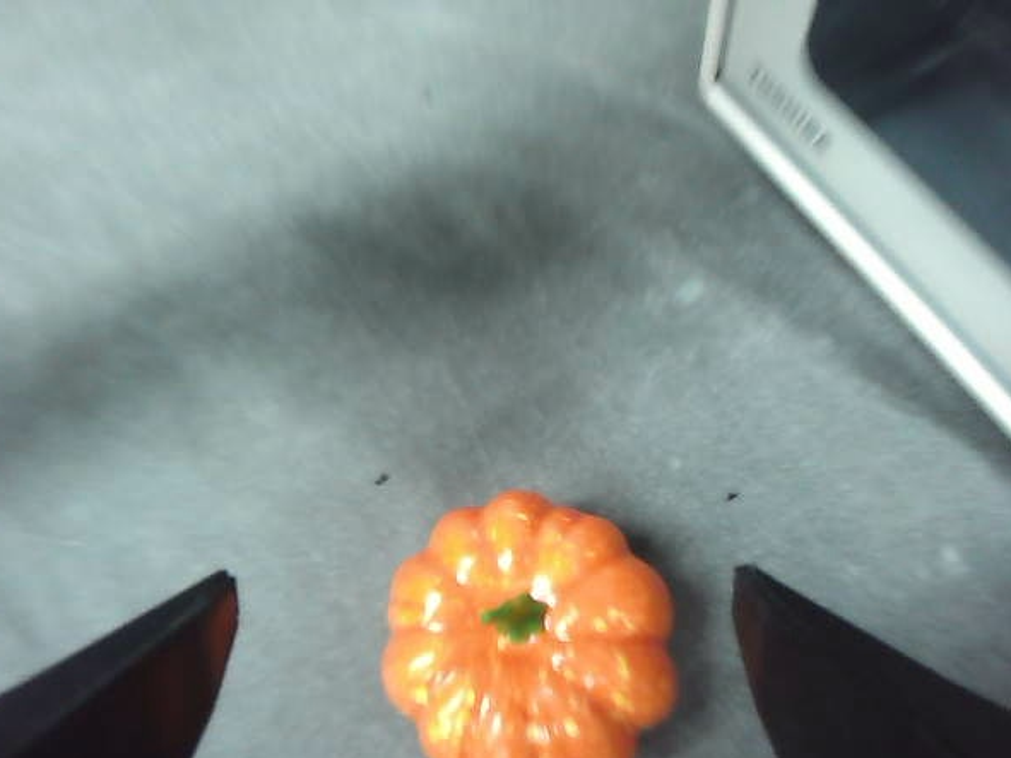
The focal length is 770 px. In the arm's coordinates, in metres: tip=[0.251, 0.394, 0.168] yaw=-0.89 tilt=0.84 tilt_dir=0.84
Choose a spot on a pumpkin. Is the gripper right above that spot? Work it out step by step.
Pumpkin: pixel (529, 640)
Spot straight below the gripper: (538, 667)
Error right in the picture ≈ -0.002 m
Error up in the picture ≈ 0.007 m
Picture right, in the arm's axes = (cos(yaw), sin(yaw)) = (cos(-0.89), sin(-0.89)) = (0.629, -0.777)
Picture up, in the arm's axes = (-sin(yaw), cos(yaw)) = (0.777, 0.629)
Move = error right × picture right + error up × picture up = -0.002 × (0.629, -0.777) + 0.007 × (0.777, 0.629) = (0.004, 0.006) m
New position = tip + move = (0.251, 0.394) + (0.004, 0.006) = (0.255, 0.400) m
Distance to move = √(0.004² + 0.006²) = 0.007 m
Lined up (within 0.02 m)? 0.007 < 0.02, so yes
